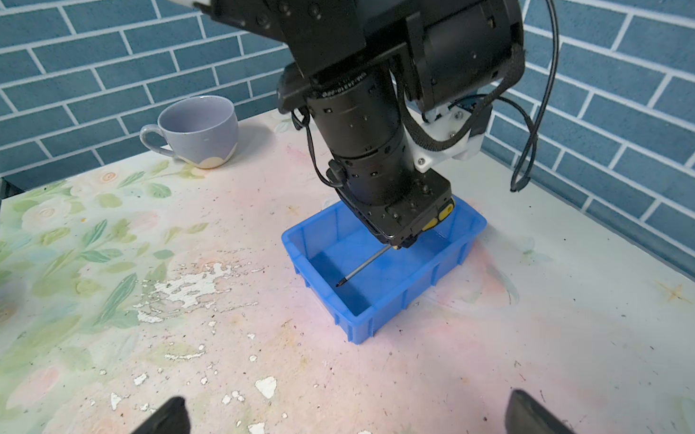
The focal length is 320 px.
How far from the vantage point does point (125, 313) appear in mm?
354

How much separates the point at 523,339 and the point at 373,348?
0.158 meters

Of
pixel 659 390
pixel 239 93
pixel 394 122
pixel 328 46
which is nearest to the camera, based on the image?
pixel 328 46

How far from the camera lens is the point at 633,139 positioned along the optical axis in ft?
1.325

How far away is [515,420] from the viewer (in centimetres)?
8.7

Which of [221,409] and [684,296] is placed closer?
[221,409]

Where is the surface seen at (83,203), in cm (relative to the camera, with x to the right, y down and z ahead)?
(-41.8, -2.0, 48.6)

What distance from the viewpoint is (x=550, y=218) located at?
461 mm

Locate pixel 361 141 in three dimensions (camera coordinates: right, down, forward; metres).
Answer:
(0.009, -0.045, 0.206)

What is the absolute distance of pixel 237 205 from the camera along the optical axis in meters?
0.482

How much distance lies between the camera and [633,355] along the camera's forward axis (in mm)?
331

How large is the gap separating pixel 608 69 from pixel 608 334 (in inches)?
11.31

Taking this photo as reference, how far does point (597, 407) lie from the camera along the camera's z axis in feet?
0.976

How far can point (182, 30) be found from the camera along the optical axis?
56.5 cm

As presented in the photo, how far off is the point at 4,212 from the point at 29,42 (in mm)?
245

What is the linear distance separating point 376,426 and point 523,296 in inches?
8.59

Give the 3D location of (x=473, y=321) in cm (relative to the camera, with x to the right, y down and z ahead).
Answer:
(13.7, 10.6, 35.3)

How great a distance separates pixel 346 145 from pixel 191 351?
266mm

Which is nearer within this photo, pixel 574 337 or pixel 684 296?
pixel 574 337

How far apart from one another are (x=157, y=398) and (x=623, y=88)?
59.8cm

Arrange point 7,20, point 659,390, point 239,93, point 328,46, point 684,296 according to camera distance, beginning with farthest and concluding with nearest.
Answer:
point 239,93, point 7,20, point 684,296, point 659,390, point 328,46

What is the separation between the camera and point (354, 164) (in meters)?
0.225

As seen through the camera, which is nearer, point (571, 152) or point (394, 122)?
point (394, 122)
